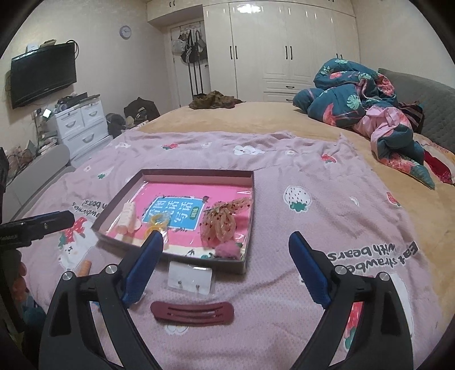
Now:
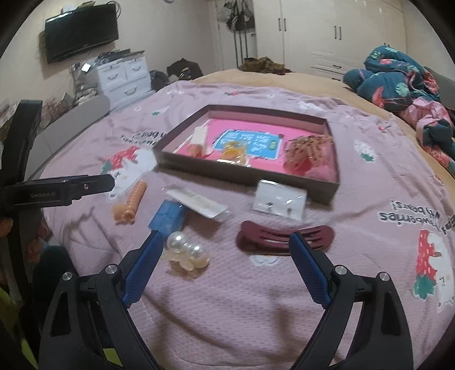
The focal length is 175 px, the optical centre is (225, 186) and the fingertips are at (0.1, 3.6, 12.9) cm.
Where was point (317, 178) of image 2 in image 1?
[222, 257]
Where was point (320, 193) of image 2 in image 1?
[229, 267]
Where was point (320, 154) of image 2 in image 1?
[229, 227]
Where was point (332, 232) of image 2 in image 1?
[232, 309]
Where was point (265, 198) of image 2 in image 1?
[176, 277]
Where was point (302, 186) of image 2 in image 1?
[207, 265]
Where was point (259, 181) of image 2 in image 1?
[170, 262]
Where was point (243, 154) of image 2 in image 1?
[164, 229]
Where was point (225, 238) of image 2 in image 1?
[146, 311]
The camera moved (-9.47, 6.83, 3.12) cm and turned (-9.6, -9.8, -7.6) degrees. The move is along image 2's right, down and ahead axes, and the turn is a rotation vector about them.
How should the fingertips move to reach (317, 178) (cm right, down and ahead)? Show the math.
Same point in image 1: (222, 257)
Lens distortion: too large to triangulate
Depth ~ 21.0 cm
Right of the camera ~ 12.2 cm
Down from the camera ~ -1.1 cm
Offset = (right, down, depth) - fingertips = (12.2, -1.1, 21.0) - (0.1, 3.6, 12.9) = (12.1, -4.7, 8.1) cm
Would closing now pinch that exact spot? no
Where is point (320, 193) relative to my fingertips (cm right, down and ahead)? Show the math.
Same point in image 1: (229, 267)
Lens distortion: too large to triangulate
Depth ~ 20.6 cm
Right of the camera ~ 12.5 cm
Down from the camera ~ 0.9 cm
Offset = (right, down, depth) - fingertips = (12.5, 0.9, 20.6) - (0.1, 3.6, 12.9) = (12.4, -2.7, 7.7) cm
Would closing now pinch that exact spot? no
